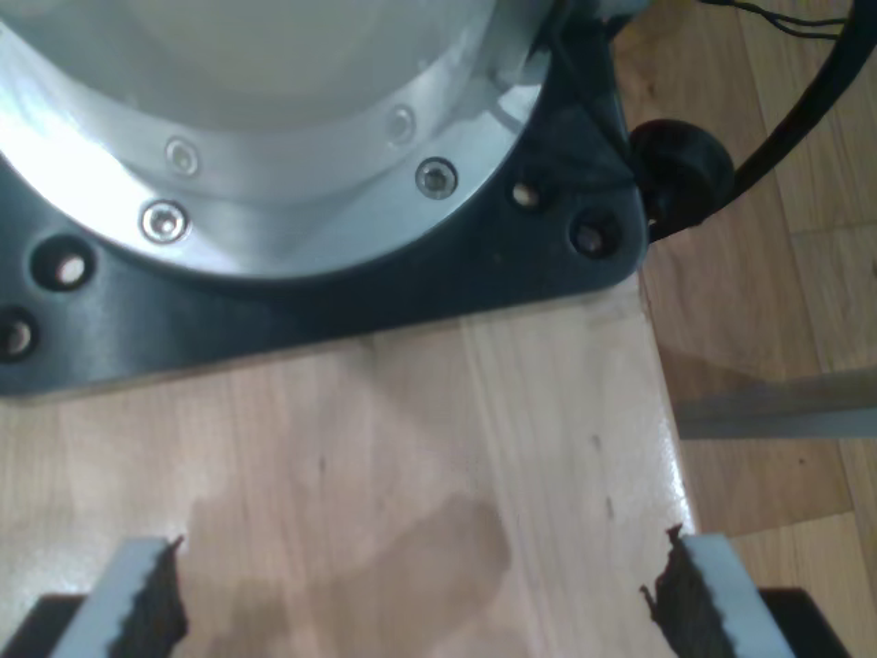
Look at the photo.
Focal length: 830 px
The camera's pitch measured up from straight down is 7 deg.
